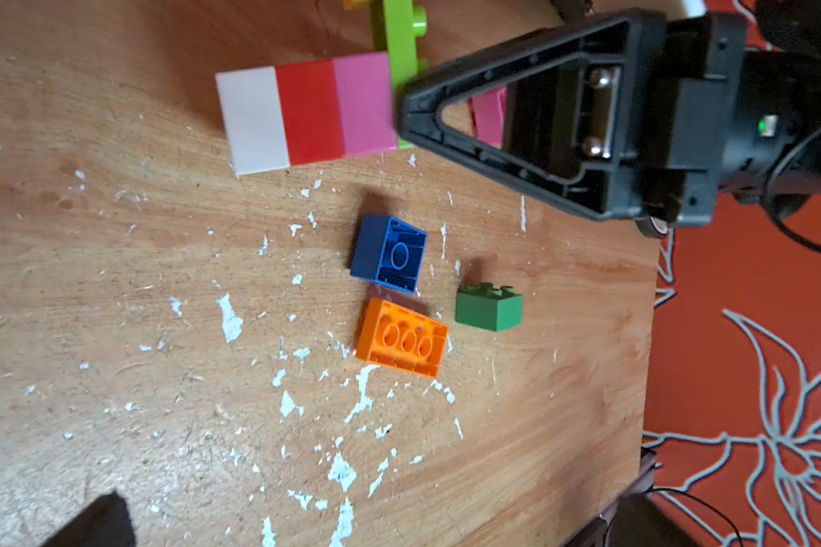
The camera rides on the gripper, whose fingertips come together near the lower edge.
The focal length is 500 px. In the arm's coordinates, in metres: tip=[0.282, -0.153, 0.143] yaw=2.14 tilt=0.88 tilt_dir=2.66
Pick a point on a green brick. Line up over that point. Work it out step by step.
Green brick: at (486, 309)
Where the gripper would land: (122, 365)
Error right in the picture ≈ 0.210 m
Error up in the picture ≈ -0.008 m (as if seen from straight overhead; perspective puts the point's pixel above the landing spot)
Picture right, in the arm's axes = (cos(yaw), sin(yaw)) = (cos(2.14), sin(2.14)) = (-0.539, 0.842)
Picture up, in the arm's axes = (-sin(yaw), cos(yaw)) = (-0.842, -0.539)
Move = error right × picture right + error up × picture up = 0.210 × (-0.539, 0.842) + (-0.008) × (-0.842, -0.539) = (-0.106, 0.181) m
New position = tip + move = (0.282, -0.153) + (-0.106, 0.181) = (0.176, 0.028) m
Length of the move = √((-0.106)² + 0.181²) = 0.210 m
Lined up to begin with (within 0.02 m)? 0.210 ≥ 0.02, so no
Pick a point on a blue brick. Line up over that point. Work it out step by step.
Blue brick: at (388, 253)
Where the gripper would land: (122, 365)
Error right in the picture ≈ 0.121 m
Error up in the picture ≈ 0.030 m
Picture right, in the arm's axes = (cos(yaw), sin(yaw)) = (cos(2.14), sin(2.14)) = (-0.539, 0.842)
Picture up, in the arm's axes = (-sin(yaw), cos(yaw)) = (-0.842, -0.539)
Move = error right × picture right + error up × picture up = 0.121 × (-0.539, 0.842) + 0.030 × (-0.842, -0.539) = (-0.090, 0.086) m
New position = tip + move = (0.282, -0.153) + (-0.090, 0.086) = (0.192, -0.067) m
Length of the move = √((-0.090)² + 0.086²) = 0.124 m
Lined up to begin with (within 0.02 m)? 0.124 ≥ 0.02, so no
